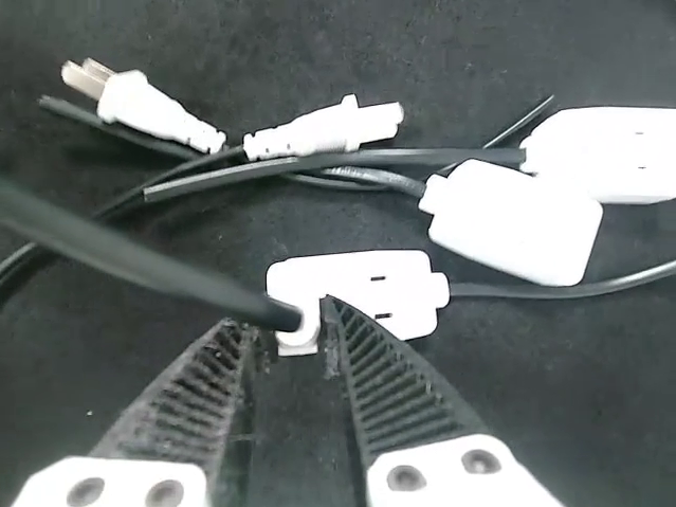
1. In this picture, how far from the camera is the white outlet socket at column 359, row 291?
13.5 centimeters
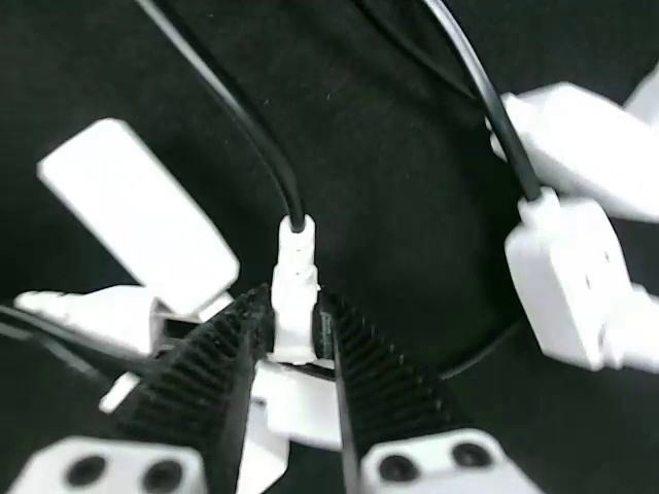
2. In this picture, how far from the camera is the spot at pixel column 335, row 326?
11.6 centimeters
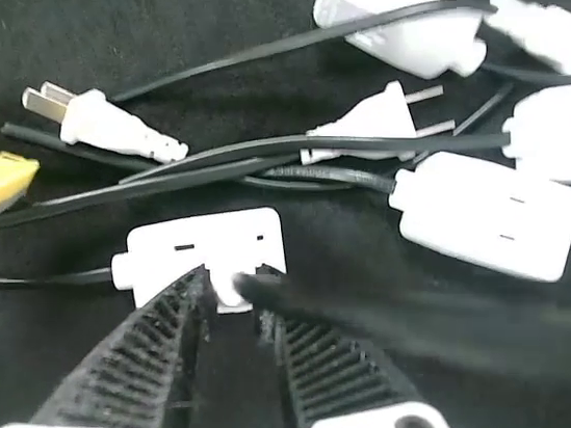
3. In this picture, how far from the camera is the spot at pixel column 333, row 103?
16.8 centimeters
